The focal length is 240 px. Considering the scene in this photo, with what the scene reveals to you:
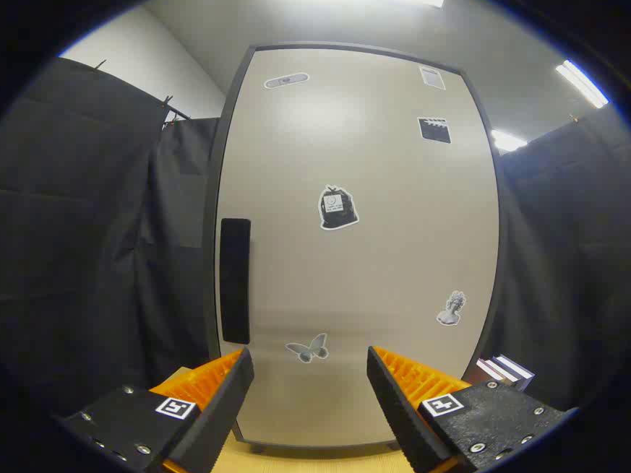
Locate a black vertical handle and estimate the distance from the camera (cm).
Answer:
(235, 280), 22.3 cm

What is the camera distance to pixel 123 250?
2.510 ft

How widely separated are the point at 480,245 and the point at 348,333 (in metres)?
0.205

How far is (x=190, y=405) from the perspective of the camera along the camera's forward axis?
0.190 feet

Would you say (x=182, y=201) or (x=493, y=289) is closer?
(x=493, y=289)

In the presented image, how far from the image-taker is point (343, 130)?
251 mm

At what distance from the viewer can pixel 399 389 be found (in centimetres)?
8.2

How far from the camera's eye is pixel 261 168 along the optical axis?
0.251m

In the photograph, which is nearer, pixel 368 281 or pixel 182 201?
pixel 368 281

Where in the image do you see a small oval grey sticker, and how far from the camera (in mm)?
(286, 80), 255 mm

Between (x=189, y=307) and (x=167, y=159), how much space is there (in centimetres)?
82.3

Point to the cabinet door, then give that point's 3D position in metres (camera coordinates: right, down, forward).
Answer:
(350, 256), at (0.038, 0.024, 0.248)

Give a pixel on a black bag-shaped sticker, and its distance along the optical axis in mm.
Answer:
(338, 208), 249 mm

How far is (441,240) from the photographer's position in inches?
9.72

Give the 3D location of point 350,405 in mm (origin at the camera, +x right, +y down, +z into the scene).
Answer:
(50, 272, 250)

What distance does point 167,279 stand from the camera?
2.877ft

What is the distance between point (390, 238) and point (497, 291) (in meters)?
0.184

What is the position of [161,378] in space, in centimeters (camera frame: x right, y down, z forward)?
(-72.2, 74.3, 72.8)

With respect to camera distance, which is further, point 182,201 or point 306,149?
point 182,201

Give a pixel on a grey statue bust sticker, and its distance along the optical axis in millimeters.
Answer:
(452,307), 246 millimeters

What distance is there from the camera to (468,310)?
0.806 ft

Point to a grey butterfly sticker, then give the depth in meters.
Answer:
(308, 349), 0.250 meters

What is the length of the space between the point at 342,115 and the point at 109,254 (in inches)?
39.40
